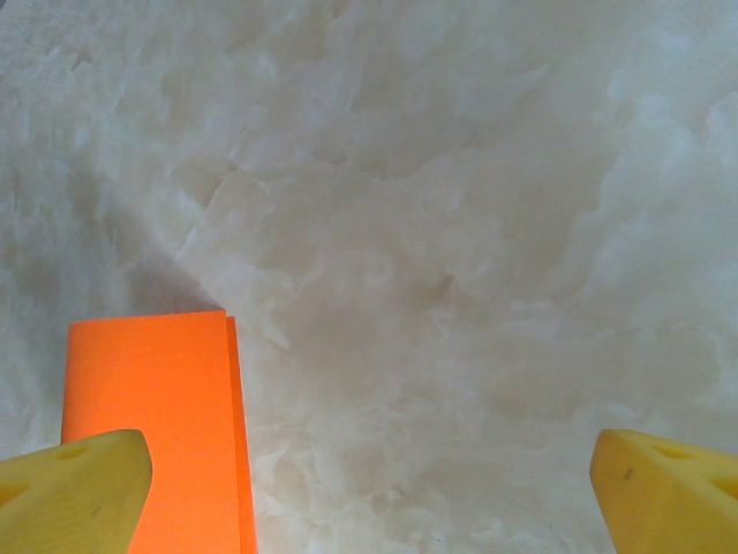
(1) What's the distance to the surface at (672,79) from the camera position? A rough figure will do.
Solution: Approximately 0.13 metres.
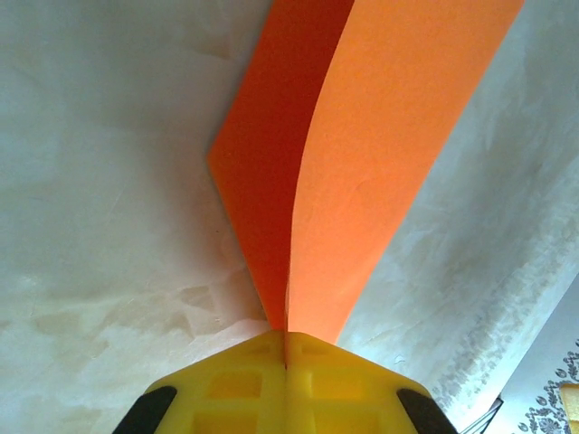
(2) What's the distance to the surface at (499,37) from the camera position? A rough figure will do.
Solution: Approximately 0.14 metres.
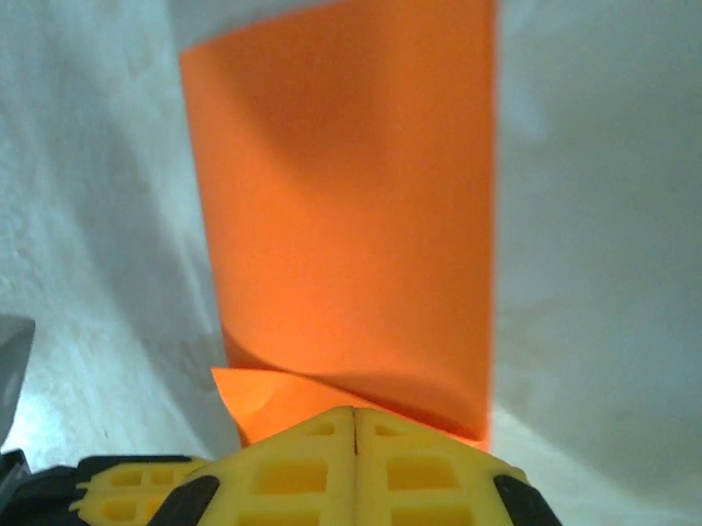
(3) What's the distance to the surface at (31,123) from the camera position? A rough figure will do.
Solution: Approximately 0.24 metres.
